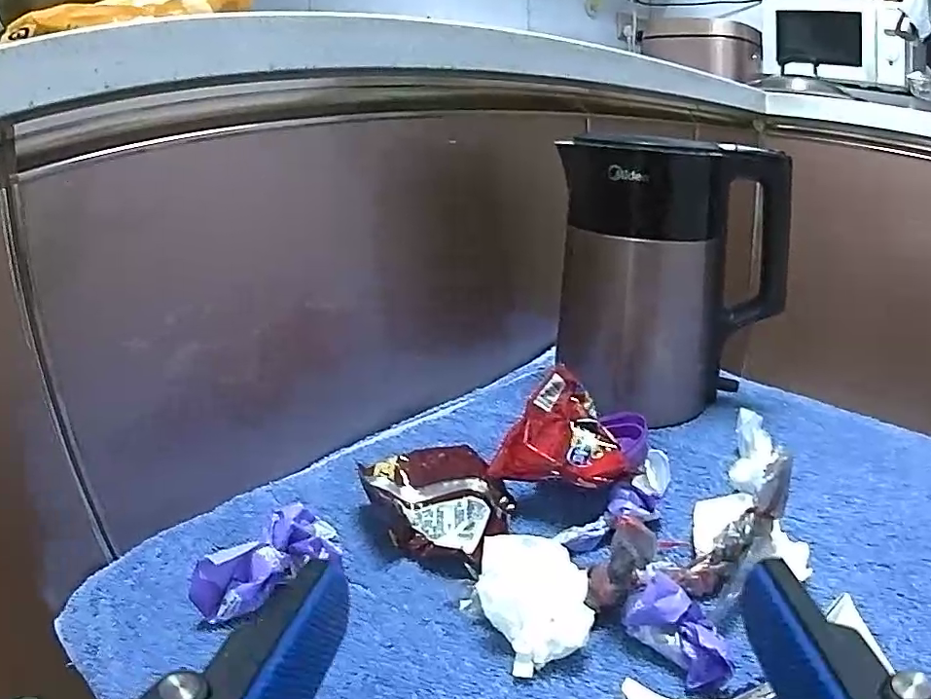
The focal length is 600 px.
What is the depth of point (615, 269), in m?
0.47
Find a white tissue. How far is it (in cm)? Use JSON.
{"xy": [530, 591], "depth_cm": 28.3}
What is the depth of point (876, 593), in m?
0.31
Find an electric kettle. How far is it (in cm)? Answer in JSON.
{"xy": [649, 323], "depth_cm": 48.1}
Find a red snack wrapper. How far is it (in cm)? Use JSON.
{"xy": [556, 437], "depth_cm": 38.6}
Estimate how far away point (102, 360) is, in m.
0.30
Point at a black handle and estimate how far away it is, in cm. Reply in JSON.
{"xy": [768, 169], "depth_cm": 44.6}
